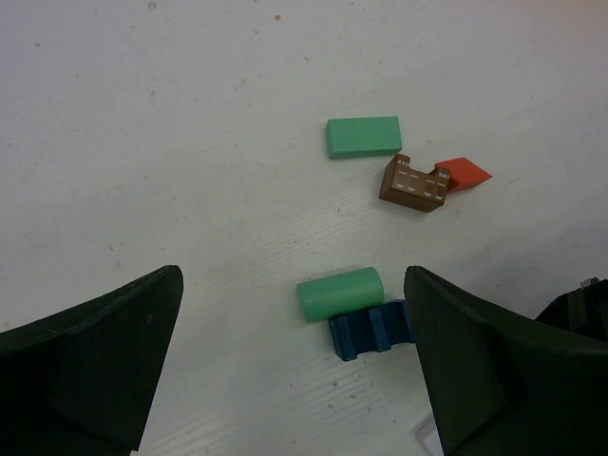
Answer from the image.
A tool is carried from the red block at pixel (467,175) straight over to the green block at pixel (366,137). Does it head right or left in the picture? left
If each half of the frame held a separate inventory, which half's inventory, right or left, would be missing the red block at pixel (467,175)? left
